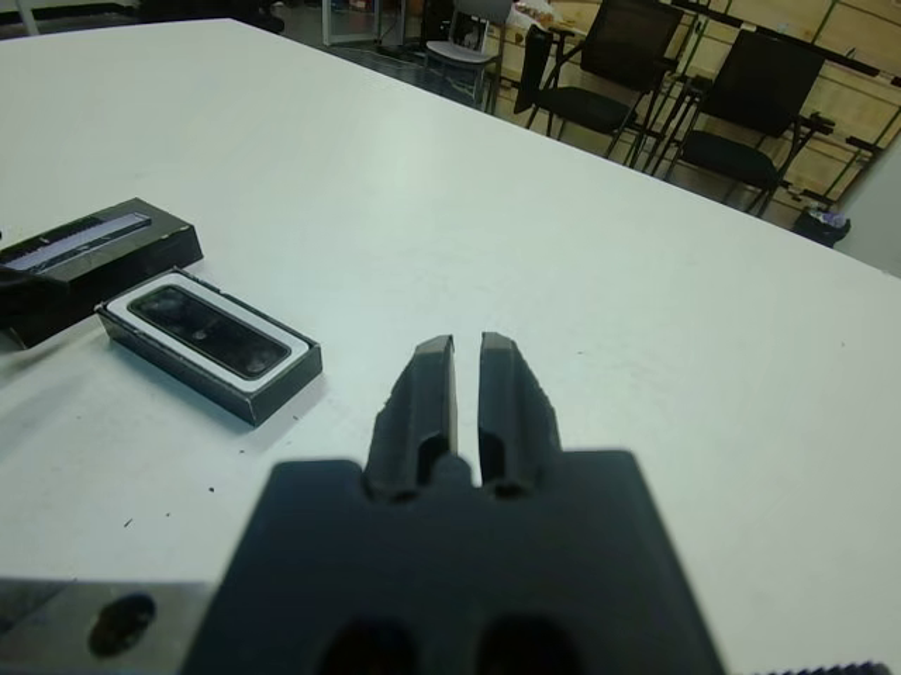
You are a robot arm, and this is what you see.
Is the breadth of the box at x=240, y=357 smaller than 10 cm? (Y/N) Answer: Y.
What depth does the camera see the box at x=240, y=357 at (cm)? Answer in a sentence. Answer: The z-distance from the camera to the box at x=240, y=357 is 20.6 cm.
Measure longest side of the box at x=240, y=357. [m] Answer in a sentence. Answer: The estimated length of the box at x=240, y=357 is 0.107 m.
